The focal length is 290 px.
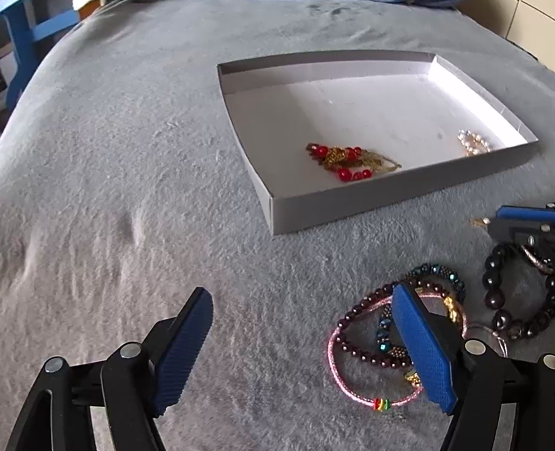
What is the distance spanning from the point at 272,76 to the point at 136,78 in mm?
191

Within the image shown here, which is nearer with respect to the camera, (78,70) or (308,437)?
(308,437)

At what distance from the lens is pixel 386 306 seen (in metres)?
0.153

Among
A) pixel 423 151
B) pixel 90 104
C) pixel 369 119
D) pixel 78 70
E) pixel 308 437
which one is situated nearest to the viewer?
pixel 308 437

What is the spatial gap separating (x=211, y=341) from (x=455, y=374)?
0.119 meters

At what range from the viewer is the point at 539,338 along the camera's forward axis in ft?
0.420

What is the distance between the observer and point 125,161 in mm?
226

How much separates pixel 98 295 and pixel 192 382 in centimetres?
8.2

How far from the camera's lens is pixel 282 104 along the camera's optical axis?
26.8cm

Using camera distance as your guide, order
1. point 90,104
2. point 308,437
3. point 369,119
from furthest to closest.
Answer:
point 90,104, point 369,119, point 308,437

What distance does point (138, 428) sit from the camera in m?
0.047

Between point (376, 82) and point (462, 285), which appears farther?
point (376, 82)

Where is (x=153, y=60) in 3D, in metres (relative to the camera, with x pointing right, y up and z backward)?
(-0.189, 0.237, -0.356)

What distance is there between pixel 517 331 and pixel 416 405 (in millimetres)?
81

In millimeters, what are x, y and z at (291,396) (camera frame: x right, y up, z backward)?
(5, -84, -127)

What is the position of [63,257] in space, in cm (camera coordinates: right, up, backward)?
(-15.4, -2.4, -17.0)

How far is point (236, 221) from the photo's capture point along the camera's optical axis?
19.1 centimetres

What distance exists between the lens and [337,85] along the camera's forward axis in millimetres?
293

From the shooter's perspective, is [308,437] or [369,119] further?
[369,119]

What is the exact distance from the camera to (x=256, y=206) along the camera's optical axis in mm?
198

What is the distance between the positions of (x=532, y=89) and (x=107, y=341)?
730 mm

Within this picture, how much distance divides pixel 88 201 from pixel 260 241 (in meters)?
0.144

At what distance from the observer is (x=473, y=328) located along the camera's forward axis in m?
0.142
